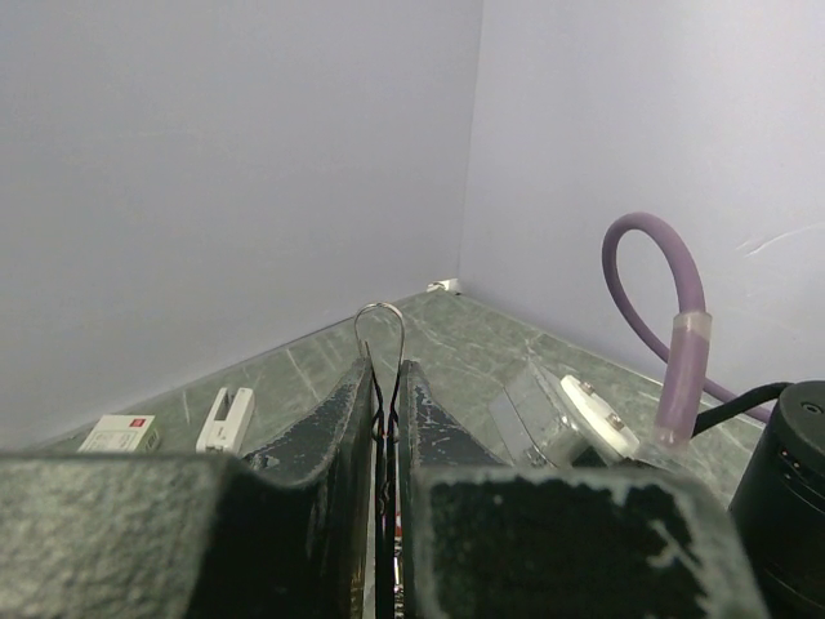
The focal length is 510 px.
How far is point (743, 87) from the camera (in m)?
0.565
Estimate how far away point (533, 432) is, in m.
0.158
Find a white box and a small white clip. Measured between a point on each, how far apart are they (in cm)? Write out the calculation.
White box: at (119, 432), depth ≈ 50.0 cm
Small white clip: at (227, 419), depth ≈ 54.1 cm
Offset across the image ≈ 9.4 cm
Depth offset = 54.1 - 50.0 = 4.1 cm
Straight-line distance = √(offset across the image² + depth offset²) = √(9.4² + 4.1²) = 10.3 cm
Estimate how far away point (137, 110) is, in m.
0.504
